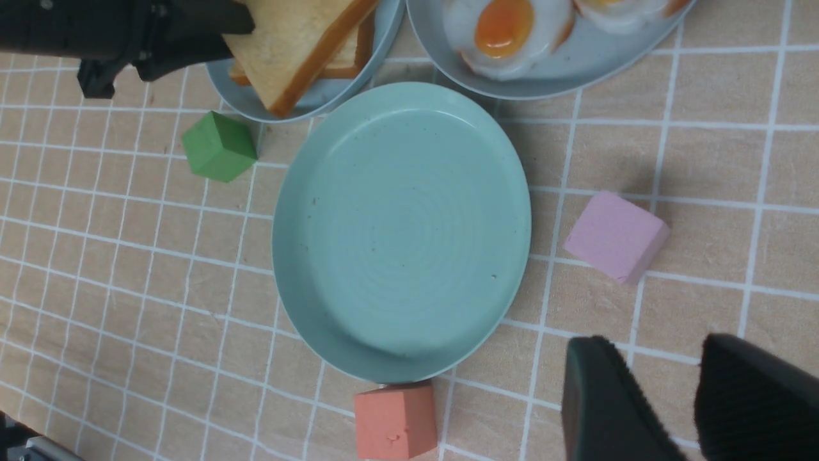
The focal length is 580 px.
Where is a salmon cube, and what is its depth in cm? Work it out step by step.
Location: (397, 422)
Opposite edges: (356, 425), (435, 418)
Apparent span = √((435 − 356)² + (425 − 418)²) = 79 px
True span ≈ 4.6 cm
Distance from the camera = focal length × true span / apparent span = 580 × 4.6 / 79 = 33.8 cm
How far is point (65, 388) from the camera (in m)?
0.52
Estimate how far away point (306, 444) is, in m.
0.39
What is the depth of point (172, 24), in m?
0.37
